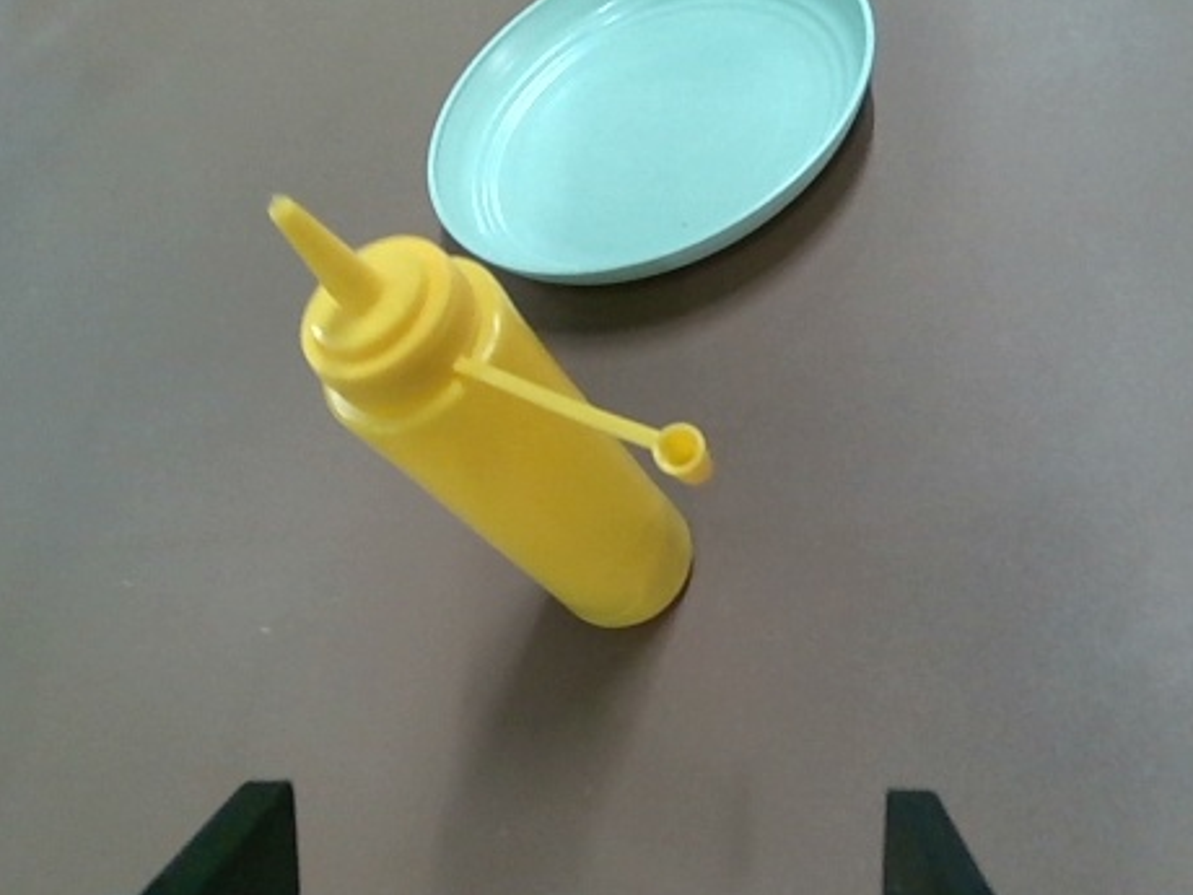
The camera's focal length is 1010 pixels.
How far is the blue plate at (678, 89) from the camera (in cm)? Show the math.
Actual size ≈ 19.6 cm
Opposite edges: (439, 217), (866, 3)
Size in the image = √((866 − 439)² + (217 − 3)²) = 478 px
Distance from the camera = focal length × actual size / size in the image = 1010 × 19.6 / 478 = 41.4 cm
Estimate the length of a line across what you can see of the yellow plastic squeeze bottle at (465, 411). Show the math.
Actual size ≈ 4.4 cm
Opposite edges: (415, 478), (528, 329)
Size in the image = √((528 − 415)² + (478 − 329)²) = 187 px
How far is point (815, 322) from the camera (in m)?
0.361
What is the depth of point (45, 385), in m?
0.506
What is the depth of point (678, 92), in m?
0.443
